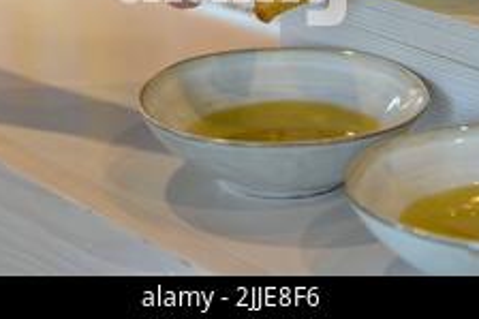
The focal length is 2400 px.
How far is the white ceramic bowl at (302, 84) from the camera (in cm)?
113.5
